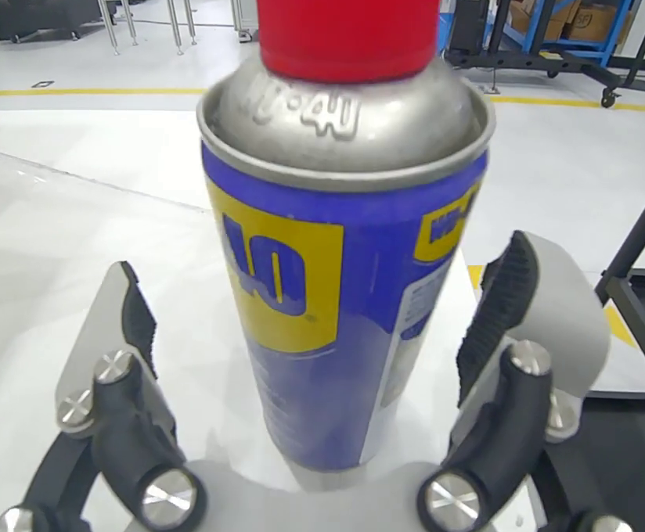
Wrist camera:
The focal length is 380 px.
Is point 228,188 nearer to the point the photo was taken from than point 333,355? yes
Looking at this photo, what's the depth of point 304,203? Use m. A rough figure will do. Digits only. 0.07
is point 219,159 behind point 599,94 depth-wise no
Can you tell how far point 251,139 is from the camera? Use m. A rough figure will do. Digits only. 0.07
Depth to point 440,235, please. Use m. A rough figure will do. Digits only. 0.08
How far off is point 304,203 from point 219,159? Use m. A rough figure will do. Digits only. 0.02
